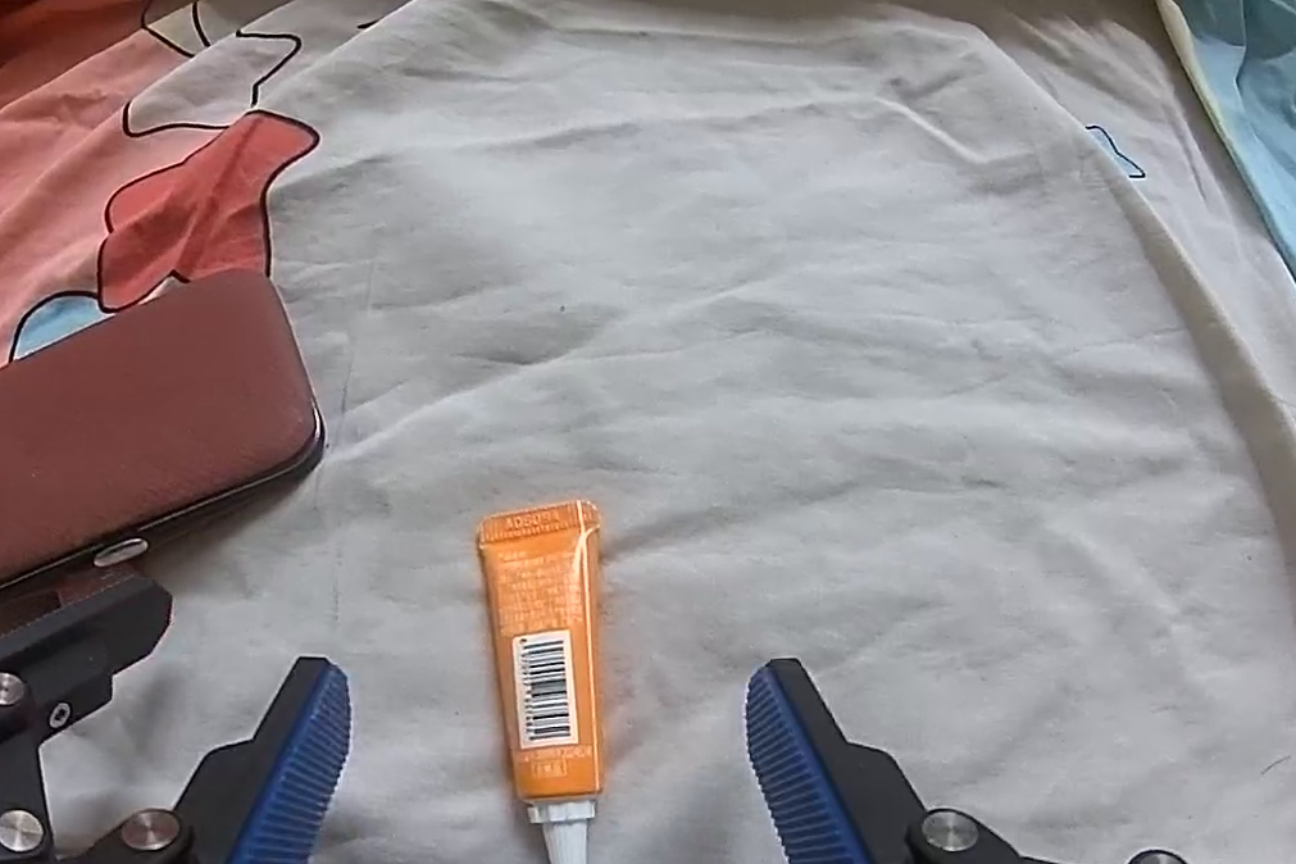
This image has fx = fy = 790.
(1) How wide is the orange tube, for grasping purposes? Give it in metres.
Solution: 0.019 metres
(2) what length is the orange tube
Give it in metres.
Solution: 0.062 metres
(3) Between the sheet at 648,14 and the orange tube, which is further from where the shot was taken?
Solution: the sheet
